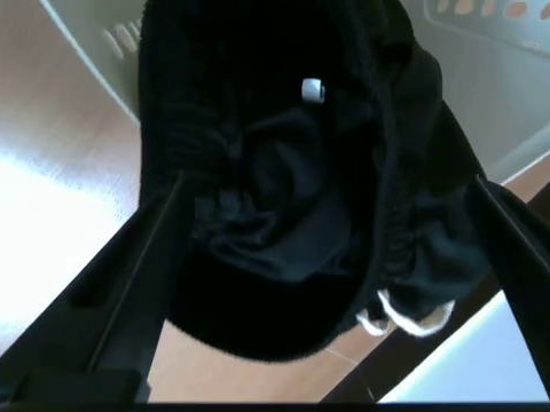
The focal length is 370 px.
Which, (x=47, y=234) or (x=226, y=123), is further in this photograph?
(x=47, y=234)

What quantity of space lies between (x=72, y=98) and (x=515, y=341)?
77.1cm

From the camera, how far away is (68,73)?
45.8 cm

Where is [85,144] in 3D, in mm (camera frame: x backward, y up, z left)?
(-499, 79, 242)

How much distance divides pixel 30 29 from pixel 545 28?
528 millimetres

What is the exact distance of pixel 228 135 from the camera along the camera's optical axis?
194mm

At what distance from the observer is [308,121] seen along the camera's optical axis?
0.671 feet

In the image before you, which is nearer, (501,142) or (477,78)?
(501,142)

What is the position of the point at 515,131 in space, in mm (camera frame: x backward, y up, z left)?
(-294, 63, -200)

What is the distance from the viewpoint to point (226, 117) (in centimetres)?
19.4

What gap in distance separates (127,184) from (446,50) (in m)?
0.439

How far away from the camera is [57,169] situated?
508mm

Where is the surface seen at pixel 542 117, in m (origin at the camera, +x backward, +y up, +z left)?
(-0.287, 0.073, -0.220)

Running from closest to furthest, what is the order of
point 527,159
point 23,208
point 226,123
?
point 226,123
point 527,159
point 23,208

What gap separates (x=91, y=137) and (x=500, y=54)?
482mm

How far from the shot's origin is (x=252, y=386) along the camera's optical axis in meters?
0.803

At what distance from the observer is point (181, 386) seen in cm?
75.3

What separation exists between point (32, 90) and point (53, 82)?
0.084 feet

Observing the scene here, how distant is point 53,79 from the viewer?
0.457 metres

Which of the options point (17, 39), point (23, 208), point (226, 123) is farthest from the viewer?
point (23, 208)

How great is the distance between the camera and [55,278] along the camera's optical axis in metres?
0.584

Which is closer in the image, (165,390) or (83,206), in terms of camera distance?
(83,206)

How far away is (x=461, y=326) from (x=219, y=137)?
0.682m
